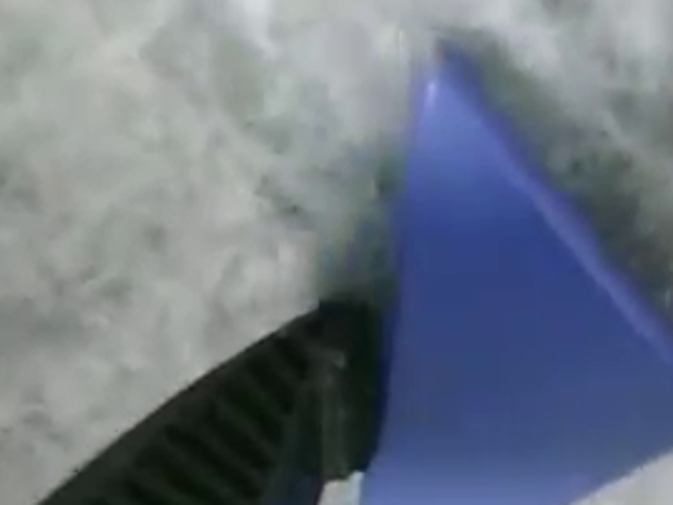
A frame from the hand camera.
Q1. Tell me how far into the scene the point at (536, 443) sits, measured from the camera. (in metres) Leave out the unit.
A1. 0.115

Q2. Depth of the point at (121, 476) from the viewer? (in metres) Leave out the unit.
A2. 0.099

Q3. i need the depth for the point at (320, 275)
(in metres) Leave out the unit.
A3. 0.116

